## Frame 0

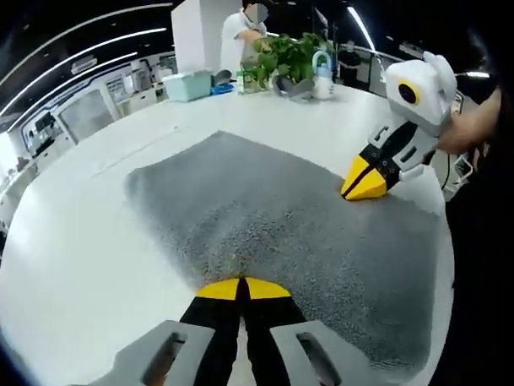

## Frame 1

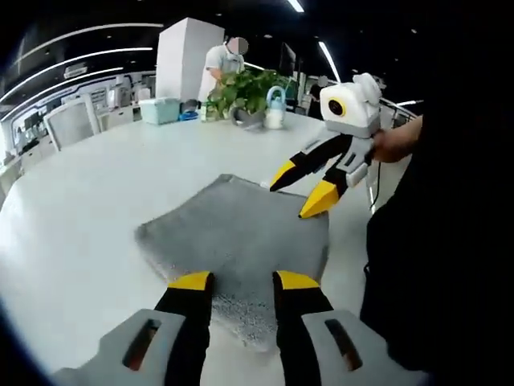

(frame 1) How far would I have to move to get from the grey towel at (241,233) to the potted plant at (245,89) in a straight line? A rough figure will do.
28 in

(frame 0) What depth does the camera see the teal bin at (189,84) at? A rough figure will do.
24 in

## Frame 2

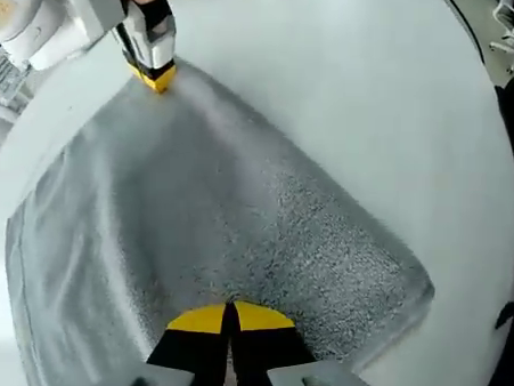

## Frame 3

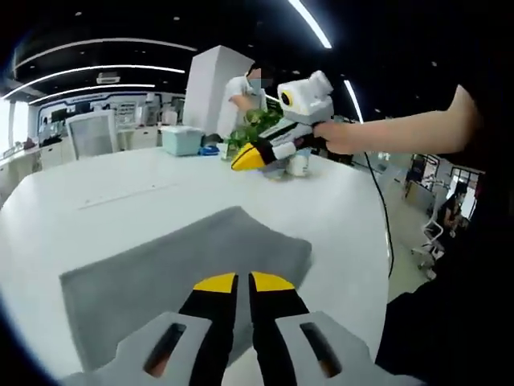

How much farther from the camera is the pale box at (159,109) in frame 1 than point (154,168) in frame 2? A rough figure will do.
19 in

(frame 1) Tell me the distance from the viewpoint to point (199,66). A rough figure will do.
99 in

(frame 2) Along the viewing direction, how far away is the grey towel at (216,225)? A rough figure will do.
5 in

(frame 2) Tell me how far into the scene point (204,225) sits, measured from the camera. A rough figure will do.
5 in

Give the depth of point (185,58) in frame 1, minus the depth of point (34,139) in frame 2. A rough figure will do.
75 in

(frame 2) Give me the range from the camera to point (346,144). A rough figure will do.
6 in

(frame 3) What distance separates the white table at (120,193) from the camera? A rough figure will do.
14 in

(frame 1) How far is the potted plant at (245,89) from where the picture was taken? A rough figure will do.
25 in

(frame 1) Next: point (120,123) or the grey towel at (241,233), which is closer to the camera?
the grey towel at (241,233)

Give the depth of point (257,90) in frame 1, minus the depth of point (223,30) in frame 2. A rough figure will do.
15 in

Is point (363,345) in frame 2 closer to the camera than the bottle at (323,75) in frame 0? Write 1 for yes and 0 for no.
1

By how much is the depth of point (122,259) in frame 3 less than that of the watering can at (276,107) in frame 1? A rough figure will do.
20 in

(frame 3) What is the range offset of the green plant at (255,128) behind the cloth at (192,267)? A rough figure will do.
19 in

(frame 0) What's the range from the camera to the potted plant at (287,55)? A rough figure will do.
21 in

